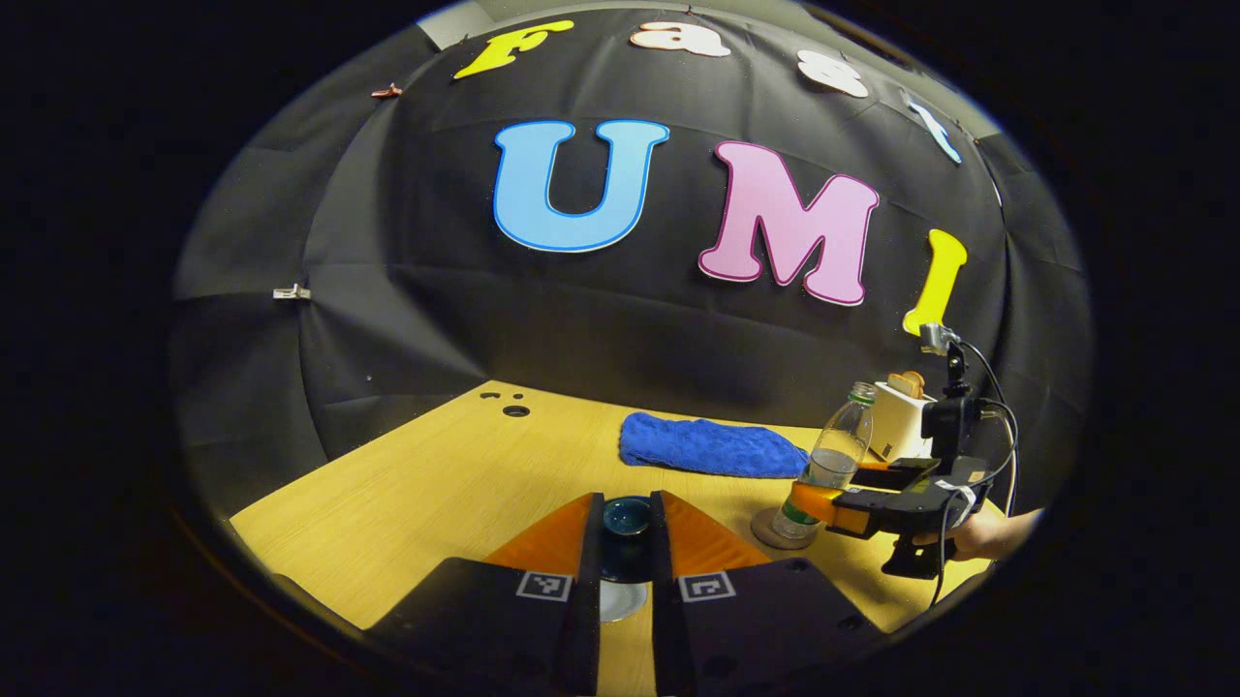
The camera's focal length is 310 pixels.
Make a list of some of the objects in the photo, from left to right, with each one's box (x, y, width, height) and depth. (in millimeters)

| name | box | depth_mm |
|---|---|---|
| blue letter U | [494, 120, 175, 133] | 500 |
| blue cloth | [620, 412, 188, 66] | 485 |
| pink letter M | [698, 141, 181, 165] | 445 |
| round wooden coaster | [751, 507, 67, 43] | 296 |

